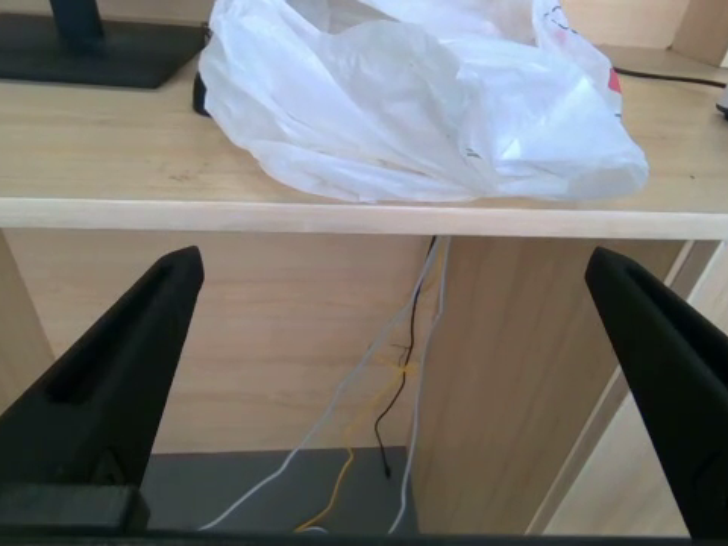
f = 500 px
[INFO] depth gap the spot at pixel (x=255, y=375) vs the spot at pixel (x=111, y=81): 59.7 centimetres
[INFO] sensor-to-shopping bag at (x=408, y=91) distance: 23.3 centimetres
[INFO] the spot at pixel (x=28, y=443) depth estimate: 6.8 centimetres
